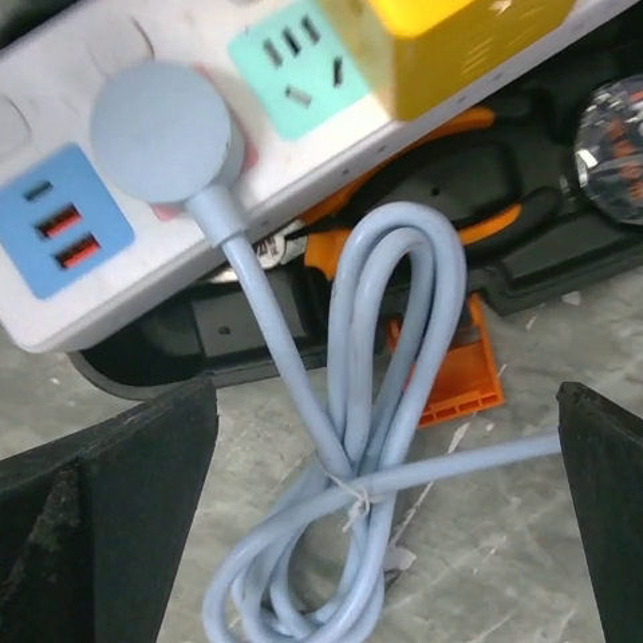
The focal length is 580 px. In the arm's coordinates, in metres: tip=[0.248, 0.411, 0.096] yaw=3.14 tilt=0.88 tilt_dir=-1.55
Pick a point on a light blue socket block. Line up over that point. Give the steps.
Light blue socket block: at (11, 210)
Where the gripper would land: (394, 376)
Offset right in the image: about -0.107 m
Offset up in the image: about 0.050 m
Image right, in the arm's axes = (cos(yaw), sin(yaw)) = (cos(3.14), sin(3.14)) = (-1.000, 0.002)
Image up, in the arm's axes = (-sin(yaw), cos(yaw)) = (-0.002, -1.000)
Move = offset right * image right + offset up * image up = -0.107 * (-1.000, 0.002) + 0.050 * (-0.002, -1.000) = (0.107, -0.050) m
Target = tip + move = (0.248, 0.411) + (0.107, -0.050) = (0.355, 0.361) m
Distance to move = sqrt(0.107^2 + (-0.050)^2) = 0.118 m
Lined up already (within 0.02 m)? 0.118 >= 0.02, so no
